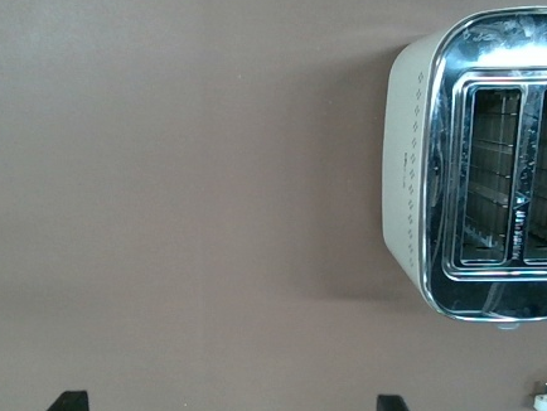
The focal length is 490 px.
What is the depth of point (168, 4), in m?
0.521
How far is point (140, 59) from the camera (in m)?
0.535
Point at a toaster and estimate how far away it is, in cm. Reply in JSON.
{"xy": [506, 130], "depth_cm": 39.6}
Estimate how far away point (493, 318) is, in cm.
41.2
